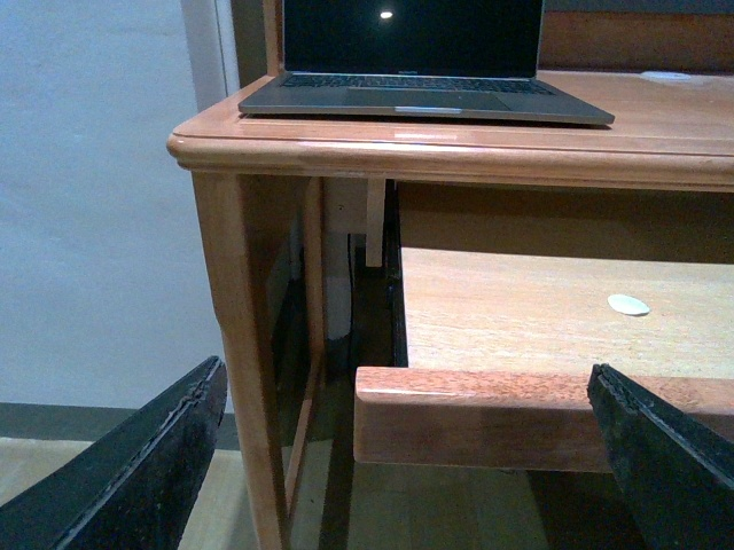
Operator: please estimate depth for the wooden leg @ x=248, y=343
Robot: 416 millimeters
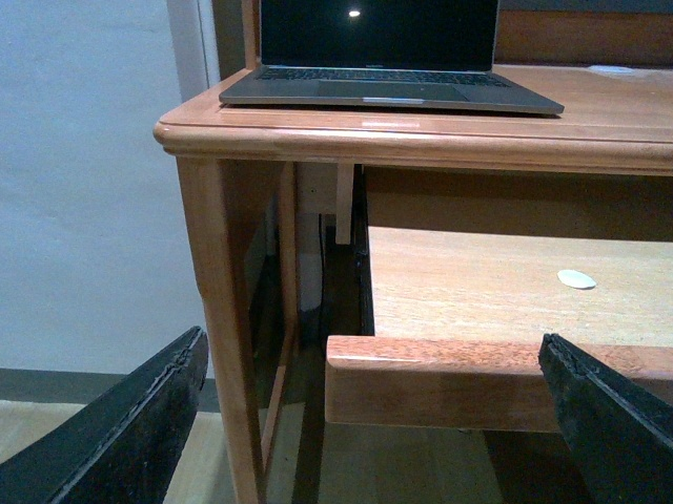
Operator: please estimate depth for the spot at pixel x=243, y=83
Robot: 406 millimeters
